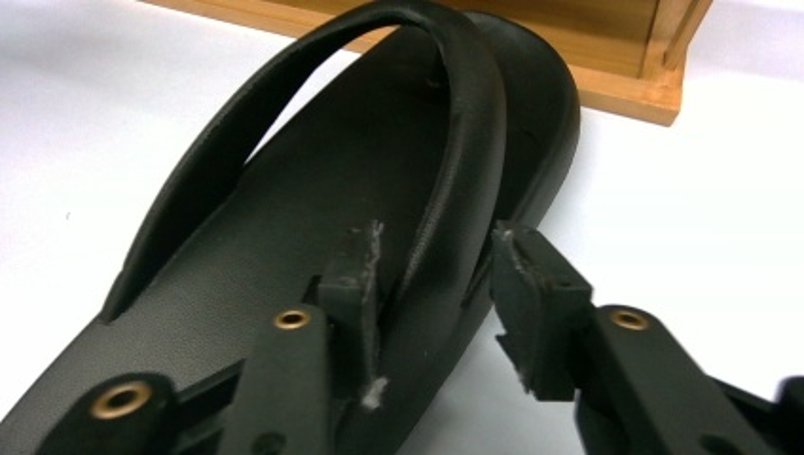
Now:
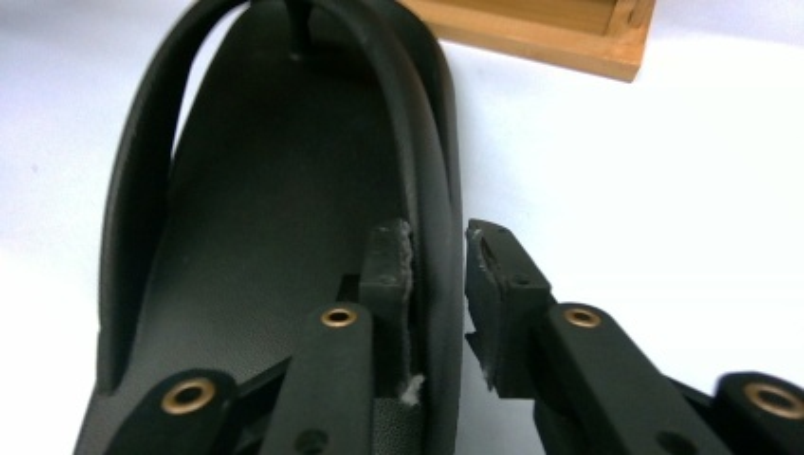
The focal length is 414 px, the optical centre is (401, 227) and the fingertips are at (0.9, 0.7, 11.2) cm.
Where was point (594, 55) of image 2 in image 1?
[631, 99]
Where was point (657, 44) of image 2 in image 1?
[692, 84]
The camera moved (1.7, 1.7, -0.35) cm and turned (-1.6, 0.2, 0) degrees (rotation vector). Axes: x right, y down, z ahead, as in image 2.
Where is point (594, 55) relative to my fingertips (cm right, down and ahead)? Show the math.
In image 1: (631, 99)
Lens distortion: small
Without the rotation = (631, 99) rotated by (1.6, -0.2, 0) degrees = (631, 86)
Shift in x = 631 − 594 = 37 px
Pixels from centre = 631 − 401 = 230 px
Depth = (focal length × move right − pixels from centre × move ahead) ÷ shift = (414 × 1.7 − 230 × (-0.35)) ÷ 37 = (703.8 − (-80.5)) ÷ 37 = 784.3 ÷ 37 = 21.2 cm
Right of the camera = (x − centre x) × depth ÷ focal length = (594 − 401) × 21.2 ÷ 414 = 9.9 cm
Down from the camera = (y − centre y) × depth ÷ focal length = (55 − 227) × 21.2 ÷ 414 = -8.8 cm
Offset = (right, down, depth) − fingertips = (9.9, -8.8, 21.2) − (0.9, 0.7, 11.2) = (9.0, -9.5, 10.0) cm
Would closing now pinch that exact spot? no
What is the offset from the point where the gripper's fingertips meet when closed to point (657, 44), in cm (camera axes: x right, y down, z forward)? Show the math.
In image 1: (692, 84)
Lens distortion: small
Without the rotation = (692, 84) rotated by (1.6, -0.2, 0) degrees = (693, 71)
Shift in x = 693 − 657 = 36 px
Pixels from centre = 693 − 401 = 292 px
Depth = (focal length × move right − pixels from centre × move ahead) ÷ shift = (414 × 1.7 − 292 × (-0.35)) ÷ 36 = (703.8 − (-102.2)) ÷ 36 = 806 ÷ 36 = 22.4 cm
Right of the camera ≈ 14.0 cm
Down from the camera ≈ -10.0 cm
Offset = (right, down, depth) − fingertips = (14.0, -10.0, 22.4) − (0.9, 0.7, 11.2) = (13.1, -10.7, 11.2) cm
Would closing now pinch that exact spot? no
